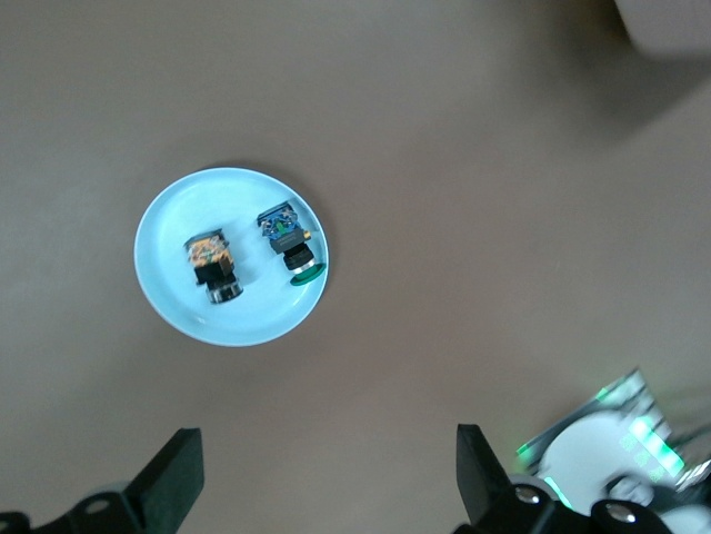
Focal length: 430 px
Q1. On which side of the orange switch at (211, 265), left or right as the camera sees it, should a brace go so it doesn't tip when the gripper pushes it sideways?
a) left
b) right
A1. a

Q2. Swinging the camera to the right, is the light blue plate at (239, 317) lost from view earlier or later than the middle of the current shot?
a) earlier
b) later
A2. a

